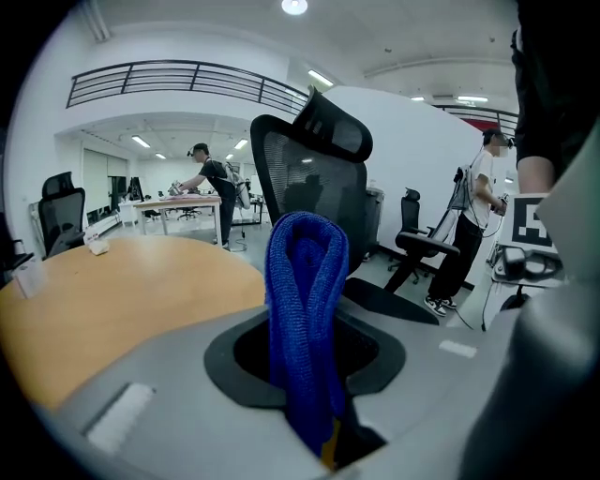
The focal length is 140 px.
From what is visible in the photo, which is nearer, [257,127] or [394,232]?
[257,127]

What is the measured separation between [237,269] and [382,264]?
2.162 metres

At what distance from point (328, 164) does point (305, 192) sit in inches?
5.52

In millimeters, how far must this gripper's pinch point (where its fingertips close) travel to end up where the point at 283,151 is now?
334

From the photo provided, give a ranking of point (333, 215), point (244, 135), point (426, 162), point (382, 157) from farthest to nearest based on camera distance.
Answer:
point (244, 135)
point (382, 157)
point (426, 162)
point (333, 215)

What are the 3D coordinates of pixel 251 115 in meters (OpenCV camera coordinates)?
(-1.118, -2.609, 2.447)

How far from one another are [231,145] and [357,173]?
5411 mm

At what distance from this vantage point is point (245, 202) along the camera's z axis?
2.132 meters

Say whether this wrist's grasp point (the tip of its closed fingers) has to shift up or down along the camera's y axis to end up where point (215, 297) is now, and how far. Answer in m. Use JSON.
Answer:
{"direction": "down", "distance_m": 0.057}

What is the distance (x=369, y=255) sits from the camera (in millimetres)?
2069

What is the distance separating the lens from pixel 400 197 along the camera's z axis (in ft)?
6.634

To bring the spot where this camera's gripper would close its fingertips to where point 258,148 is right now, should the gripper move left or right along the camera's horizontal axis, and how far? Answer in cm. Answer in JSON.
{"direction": "left", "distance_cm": 10.4}

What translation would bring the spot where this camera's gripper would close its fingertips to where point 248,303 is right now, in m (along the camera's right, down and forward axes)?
(-0.100, 0.063, 0.108)

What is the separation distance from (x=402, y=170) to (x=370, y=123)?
115.4 cm

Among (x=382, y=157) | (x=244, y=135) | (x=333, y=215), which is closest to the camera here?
(x=333, y=215)

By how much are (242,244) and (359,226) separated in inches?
82.12

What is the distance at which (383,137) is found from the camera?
2030 millimetres

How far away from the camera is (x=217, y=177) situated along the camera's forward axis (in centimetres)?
179.5

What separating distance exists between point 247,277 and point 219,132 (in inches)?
175.53

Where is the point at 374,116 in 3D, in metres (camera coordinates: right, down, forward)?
(1.360, -2.257, 2.052)

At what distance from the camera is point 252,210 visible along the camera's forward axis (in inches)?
141.19

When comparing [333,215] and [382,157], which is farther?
[382,157]

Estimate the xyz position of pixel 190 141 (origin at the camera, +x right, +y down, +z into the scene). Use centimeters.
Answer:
(-342.9, -288.2, 317.1)

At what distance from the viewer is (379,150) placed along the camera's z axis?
2156 mm

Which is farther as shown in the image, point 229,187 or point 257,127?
point 229,187

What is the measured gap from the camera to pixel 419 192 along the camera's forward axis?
1.781 m

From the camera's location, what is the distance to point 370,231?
6.289ft
